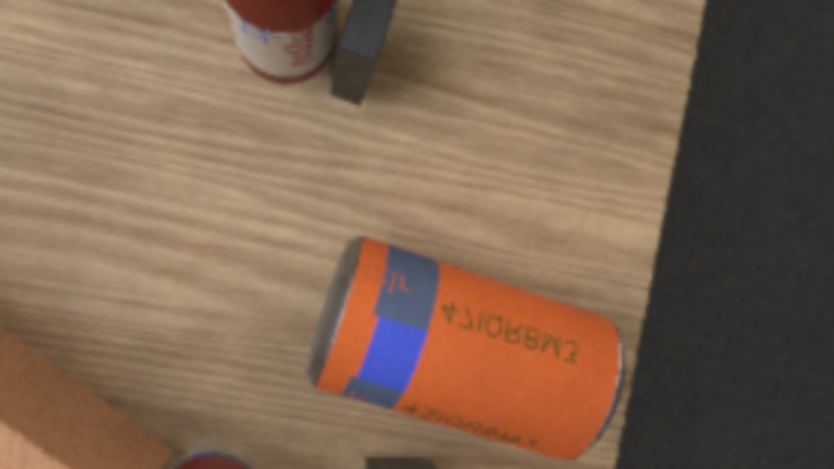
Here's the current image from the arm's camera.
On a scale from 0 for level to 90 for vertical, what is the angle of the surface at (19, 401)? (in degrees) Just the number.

90

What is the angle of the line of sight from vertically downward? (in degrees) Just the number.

9

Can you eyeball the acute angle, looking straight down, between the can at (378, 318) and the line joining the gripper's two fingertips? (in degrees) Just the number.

19

